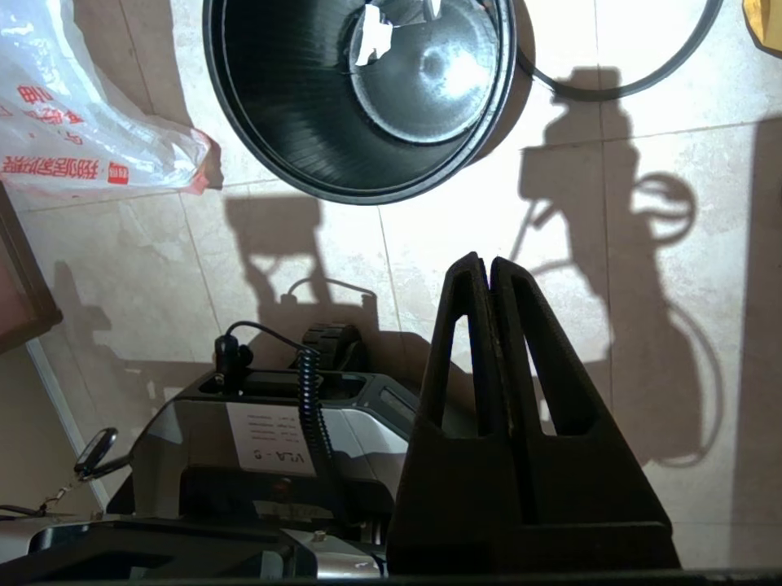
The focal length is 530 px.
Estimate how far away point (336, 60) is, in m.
0.646
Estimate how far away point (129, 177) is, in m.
0.705
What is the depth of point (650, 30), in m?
0.611
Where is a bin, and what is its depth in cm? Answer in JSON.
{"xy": [358, 89], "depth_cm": 67.6}
